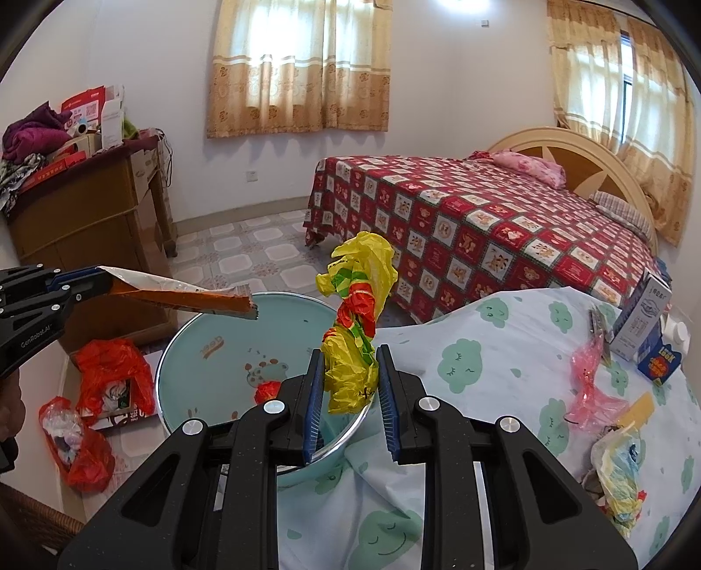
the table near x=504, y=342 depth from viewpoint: 26.1 centimetres
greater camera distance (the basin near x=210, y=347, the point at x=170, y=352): the basin near x=210, y=347
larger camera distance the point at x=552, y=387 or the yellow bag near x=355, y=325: the point at x=552, y=387
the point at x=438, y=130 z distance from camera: 250.7 centimetres
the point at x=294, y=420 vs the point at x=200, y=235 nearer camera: the point at x=294, y=420
